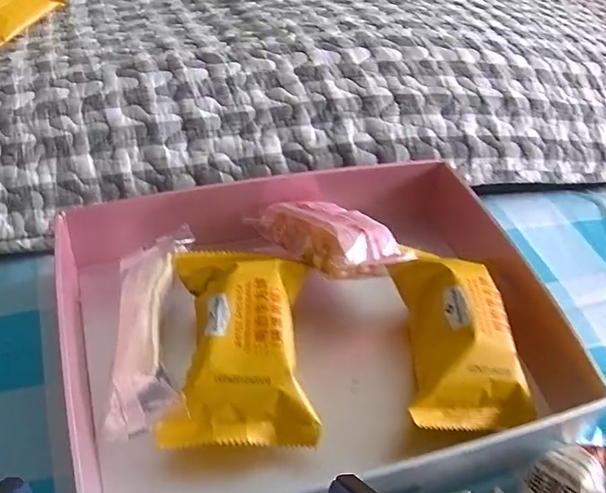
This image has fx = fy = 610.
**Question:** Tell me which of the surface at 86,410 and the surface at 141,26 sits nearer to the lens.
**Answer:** the surface at 86,410

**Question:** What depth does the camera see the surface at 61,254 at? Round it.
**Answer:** around 31cm

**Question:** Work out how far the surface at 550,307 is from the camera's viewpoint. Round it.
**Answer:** around 31cm

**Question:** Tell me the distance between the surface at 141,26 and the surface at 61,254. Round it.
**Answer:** around 28cm

